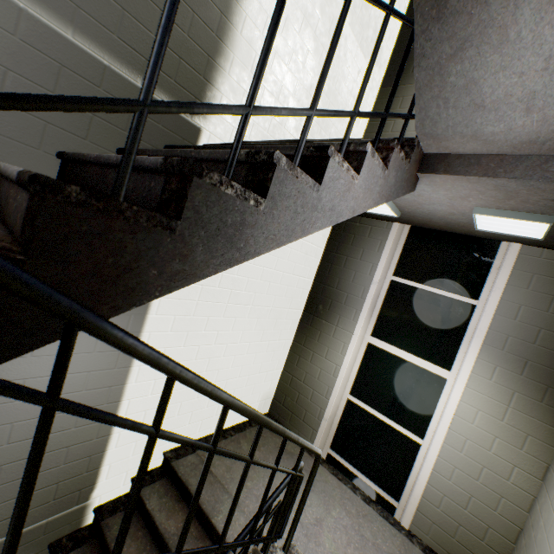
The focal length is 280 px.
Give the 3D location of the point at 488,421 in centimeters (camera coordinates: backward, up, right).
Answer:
(-283, -147, 217)

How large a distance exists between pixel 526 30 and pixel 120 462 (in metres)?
4.16

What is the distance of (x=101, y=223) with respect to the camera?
25.8 inches

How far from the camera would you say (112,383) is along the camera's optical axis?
2.39m

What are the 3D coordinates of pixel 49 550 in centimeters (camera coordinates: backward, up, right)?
(-236, -234, -194)

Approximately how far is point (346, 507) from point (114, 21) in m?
4.76

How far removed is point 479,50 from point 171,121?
195cm

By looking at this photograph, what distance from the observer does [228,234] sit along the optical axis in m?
0.94

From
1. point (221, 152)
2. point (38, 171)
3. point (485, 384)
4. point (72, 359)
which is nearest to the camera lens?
point (221, 152)

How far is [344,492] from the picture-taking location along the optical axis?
335 centimetres

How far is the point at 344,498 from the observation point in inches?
128

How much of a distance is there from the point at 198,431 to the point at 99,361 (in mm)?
1727

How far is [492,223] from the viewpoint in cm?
243

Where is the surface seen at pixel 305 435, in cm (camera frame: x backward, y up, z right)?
(-404, -232, 41)

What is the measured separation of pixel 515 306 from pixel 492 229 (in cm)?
90

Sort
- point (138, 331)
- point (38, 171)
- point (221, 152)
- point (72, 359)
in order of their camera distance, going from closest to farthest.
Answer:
point (221, 152)
point (38, 171)
point (72, 359)
point (138, 331)

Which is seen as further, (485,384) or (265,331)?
(265,331)

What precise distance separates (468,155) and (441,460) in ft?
10.1

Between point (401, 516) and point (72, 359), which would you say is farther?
point (401, 516)

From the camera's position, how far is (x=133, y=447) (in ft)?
9.04

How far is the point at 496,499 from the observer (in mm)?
2717

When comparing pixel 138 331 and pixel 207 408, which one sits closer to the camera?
pixel 138 331

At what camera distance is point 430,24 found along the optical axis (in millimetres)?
1379
